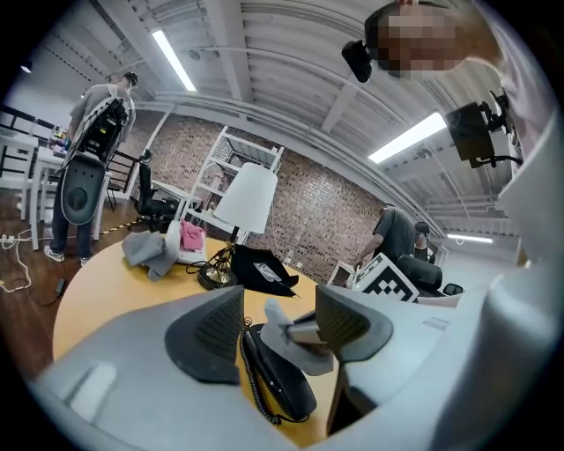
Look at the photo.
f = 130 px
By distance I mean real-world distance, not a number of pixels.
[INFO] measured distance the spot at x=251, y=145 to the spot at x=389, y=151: 1923 mm
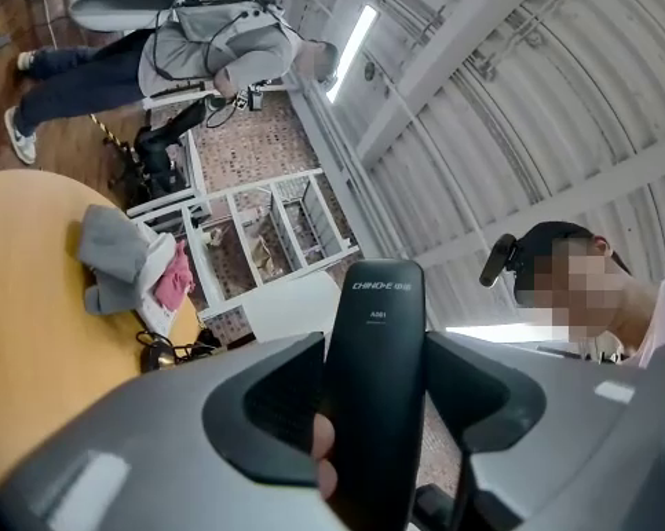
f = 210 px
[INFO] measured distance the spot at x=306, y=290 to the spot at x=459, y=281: 2515 mm
